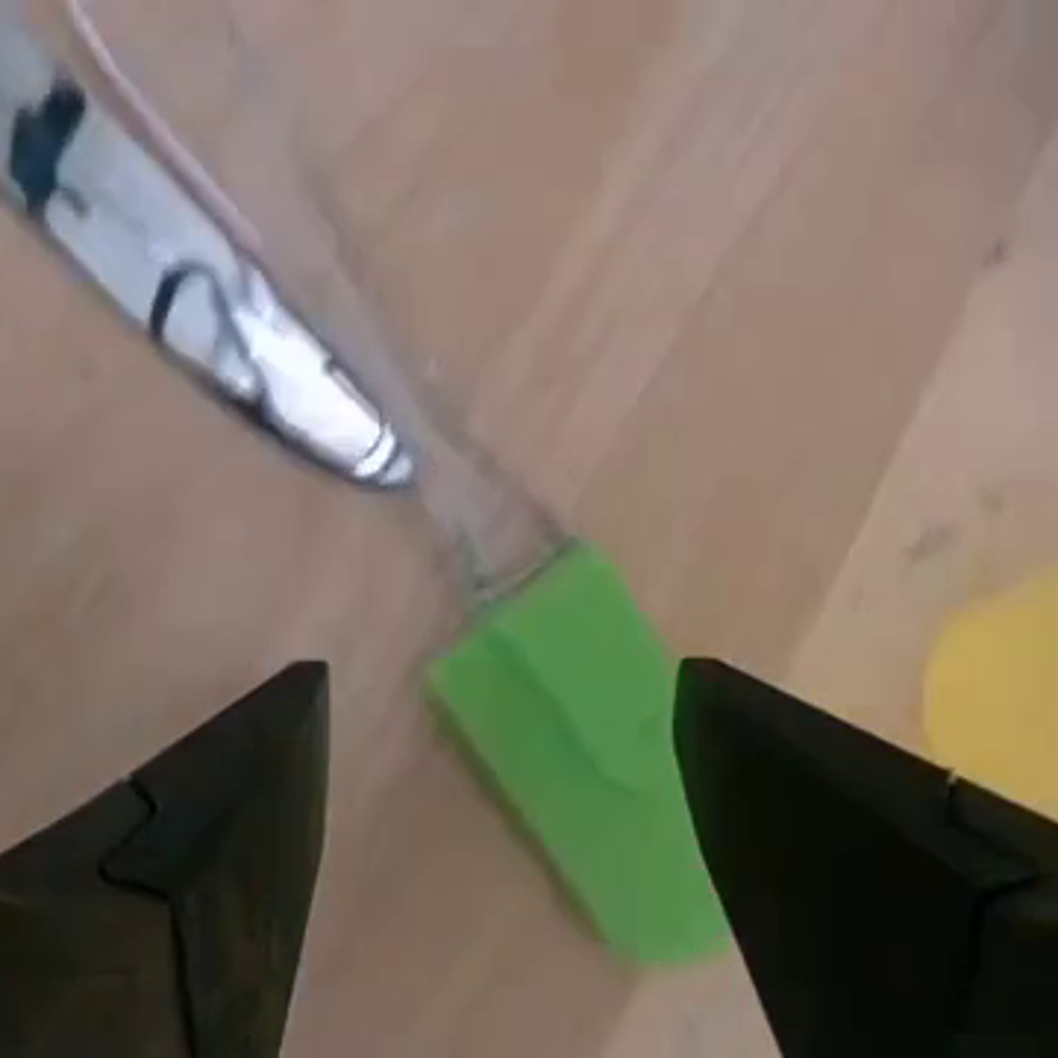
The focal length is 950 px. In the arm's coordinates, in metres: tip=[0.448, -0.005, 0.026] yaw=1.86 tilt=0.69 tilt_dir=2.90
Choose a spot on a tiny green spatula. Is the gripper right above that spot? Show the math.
Tiny green spatula: pixel (583, 780)
Spot straight below the gripper: (402, 704)
Gap right in the picture: about 0.027 m
Gap up in the picture: about -0.010 m
Picture right, in the arm's axes = (cos(yaw), sin(yaw)) = (cos(1.86), sin(1.86)) = (-0.285, 0.958)
Picture up, in the arm's axes = (-sin(yaw), cos(yaw)) = (-0.958, -0.285)
Move = gap right * picture right + gap up * picture up = 0.027 * (-0.285, 0.958) + (-0.010) * (-0.958, -0.285) = (0.002, 0.029) m
Target = tip + move = (0.448, -0.005) + (0.002, 0.029) = (0.450, 0.024) m
Distance to move = sqrt(0.002^2 + 0.029^2) = 0.029 m
Lined up (within 0.02 m)? 0.029 >= 0.02, so no
